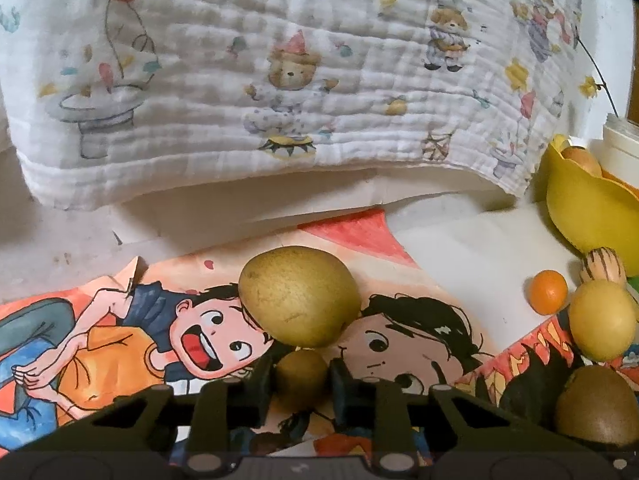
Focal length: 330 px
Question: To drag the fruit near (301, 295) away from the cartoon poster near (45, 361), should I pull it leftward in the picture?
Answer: no

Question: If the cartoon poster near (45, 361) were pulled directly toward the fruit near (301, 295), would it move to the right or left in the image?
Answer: right

